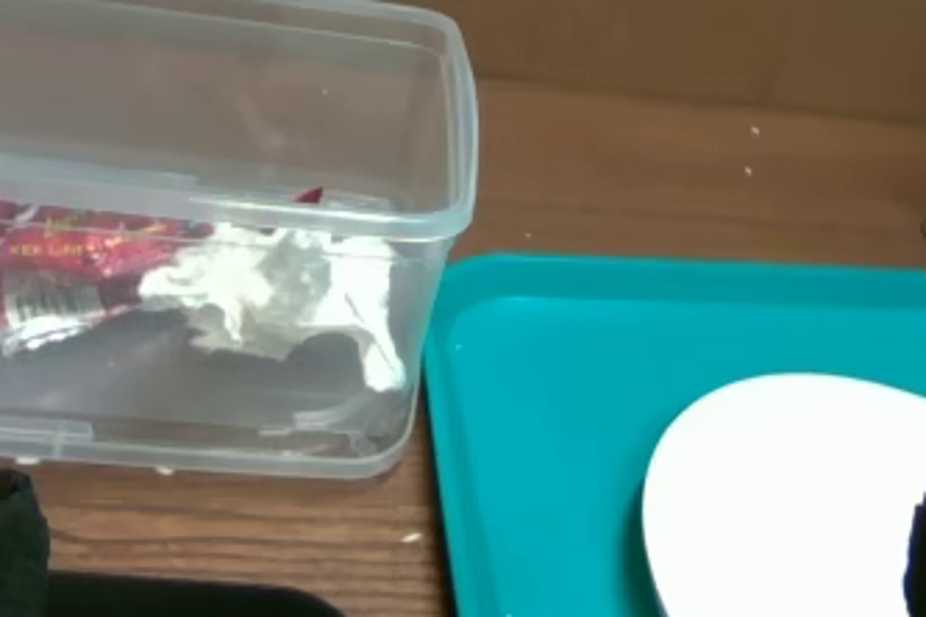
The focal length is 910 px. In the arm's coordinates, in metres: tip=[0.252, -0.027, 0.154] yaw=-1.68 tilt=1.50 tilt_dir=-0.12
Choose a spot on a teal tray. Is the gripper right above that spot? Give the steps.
Teal tray: at (579, 343)
Going straight down, the gripper lands: below the image
Offset right in the image ≈ 0.071 m
Offset up in the image ≈ 0.240 m
Image right, in the arm's axes = (cos(yaw), sin(yaw)) = (cos(-1.68), sin(-1.68)) = (-0.109, -0.994)
Image up, in the arm's axes = (-sin(yaw), cos(yaw)) = (0.994, -0.109)
Move = offset right · image right + offset up · image up = 0.071 · (-0.109, -0.994) + 0.240 · (0.994, -0.109) = (0.231, -0.097) m
New position = tip + move = (0.252, -0.027) + (0.231, -0.097) = (0.483, -0.124) m
Length of the move = √(0.231² + (-0.097)²) = 0.251 m
Lined up (within 0.02 m)? 0.251 ≥ 0.02, so no
